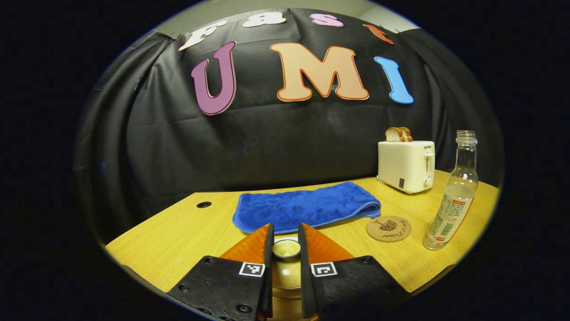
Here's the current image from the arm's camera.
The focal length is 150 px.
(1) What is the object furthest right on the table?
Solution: a clear glass bottle
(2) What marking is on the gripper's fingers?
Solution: Each finger has a square black-and-white marker on it.
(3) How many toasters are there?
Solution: There is one toaster.
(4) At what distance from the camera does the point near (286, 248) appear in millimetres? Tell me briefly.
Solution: Depth: 96 millimeters.
